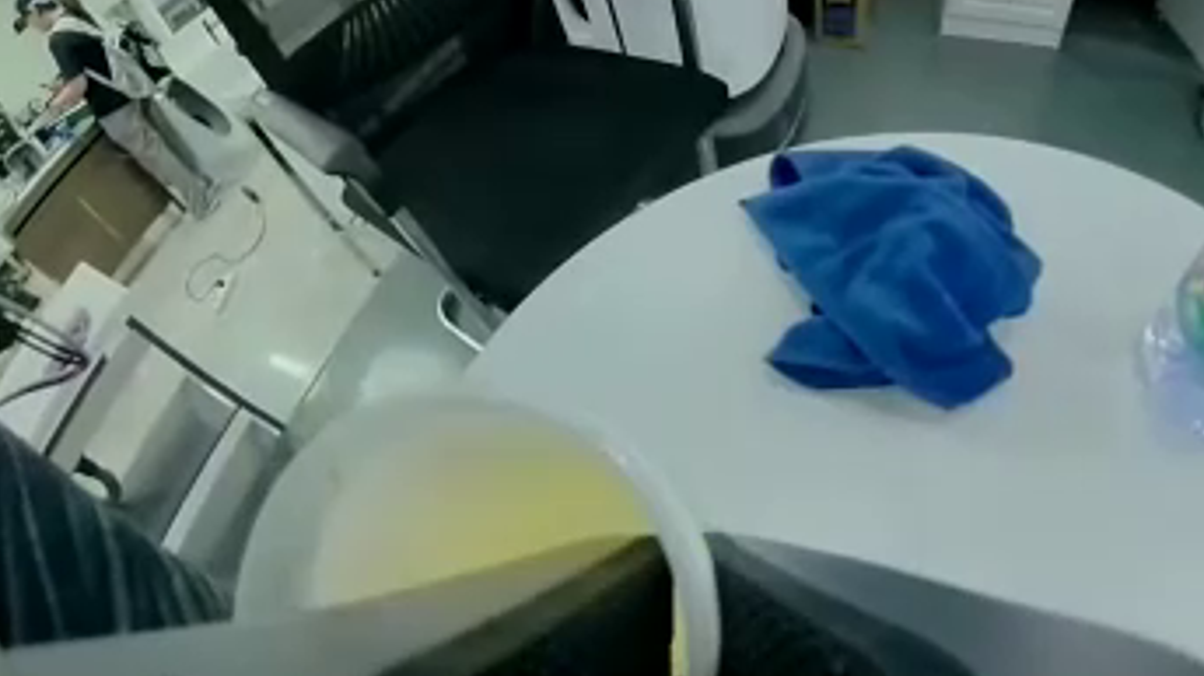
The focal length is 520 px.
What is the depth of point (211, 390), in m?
0.945
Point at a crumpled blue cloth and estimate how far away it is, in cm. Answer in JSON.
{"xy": [897, 267], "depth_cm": 19.6}
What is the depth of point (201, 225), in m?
2.085
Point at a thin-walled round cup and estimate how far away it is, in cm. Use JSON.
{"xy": [463, 537], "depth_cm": 12.5}
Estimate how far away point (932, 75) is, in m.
1.398
